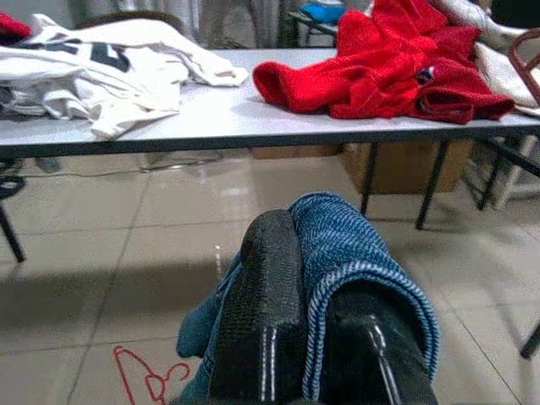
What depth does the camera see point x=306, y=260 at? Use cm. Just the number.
6.8
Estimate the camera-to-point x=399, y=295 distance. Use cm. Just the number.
6.2
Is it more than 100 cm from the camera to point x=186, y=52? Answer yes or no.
No.
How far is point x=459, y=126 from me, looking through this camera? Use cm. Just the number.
49.1
